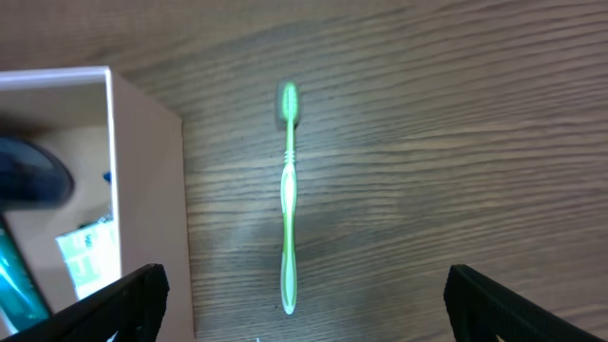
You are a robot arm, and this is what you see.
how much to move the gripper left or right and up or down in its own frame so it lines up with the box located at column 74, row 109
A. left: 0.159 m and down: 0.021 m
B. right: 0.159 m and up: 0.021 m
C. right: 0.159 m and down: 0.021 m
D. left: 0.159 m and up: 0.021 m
D.
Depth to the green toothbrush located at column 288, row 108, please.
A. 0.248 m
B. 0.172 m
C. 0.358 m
A.
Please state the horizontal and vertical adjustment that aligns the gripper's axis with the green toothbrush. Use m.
left: 0.012 m and up: 0.013 m
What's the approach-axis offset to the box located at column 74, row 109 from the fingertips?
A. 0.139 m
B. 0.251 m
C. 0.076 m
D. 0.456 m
A.
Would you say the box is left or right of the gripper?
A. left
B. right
A.
